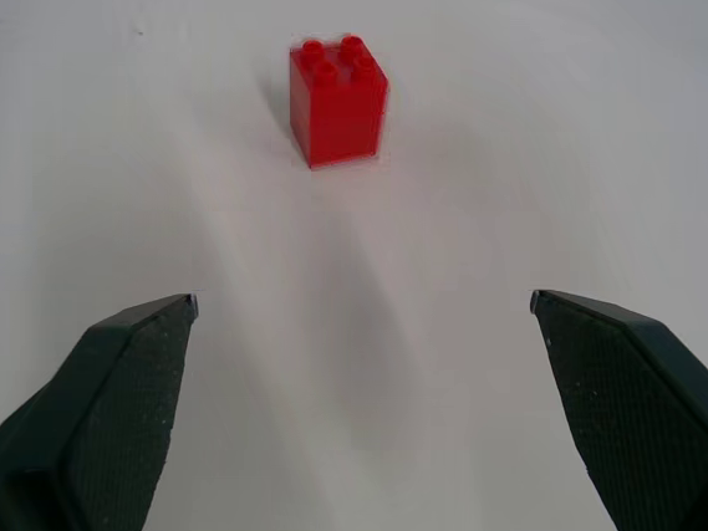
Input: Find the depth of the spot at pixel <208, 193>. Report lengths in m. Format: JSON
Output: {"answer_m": 0.196}
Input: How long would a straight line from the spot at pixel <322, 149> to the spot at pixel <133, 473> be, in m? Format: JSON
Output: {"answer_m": 0.153}
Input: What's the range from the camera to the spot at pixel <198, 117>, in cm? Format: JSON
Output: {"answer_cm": 22.0}
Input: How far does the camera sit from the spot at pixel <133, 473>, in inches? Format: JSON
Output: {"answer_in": 2.7}
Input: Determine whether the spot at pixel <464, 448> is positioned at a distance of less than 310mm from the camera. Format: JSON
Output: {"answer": true}
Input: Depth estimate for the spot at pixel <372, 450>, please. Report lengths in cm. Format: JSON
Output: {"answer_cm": 14.3}
